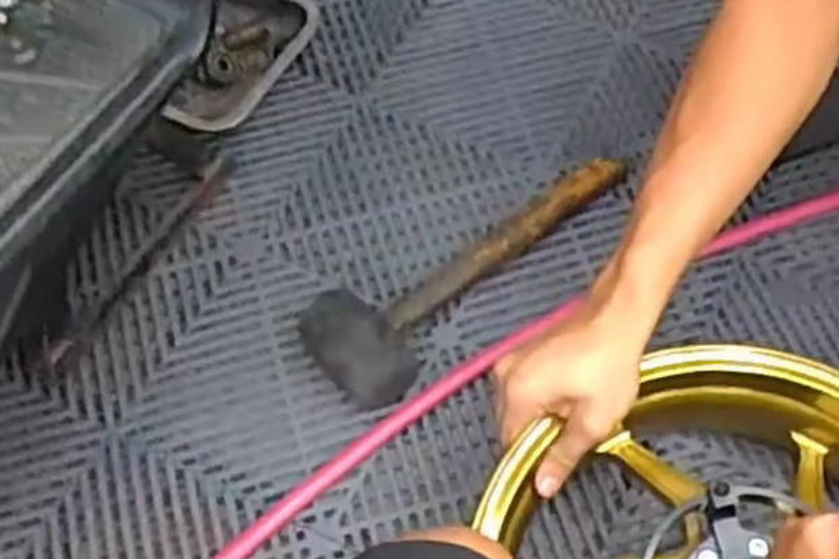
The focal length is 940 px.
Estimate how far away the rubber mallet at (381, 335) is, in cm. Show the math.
Edge pixels: (358, 410), (611, 158)
Physical span ≈ 30.1 cm
Span in the image = √((611 - 358)² + (410 - 158)²) = 357 px
Distance from the camera = focal length · physical span / span in the image = 940 · 30.1 / 357 = 79.3 cm
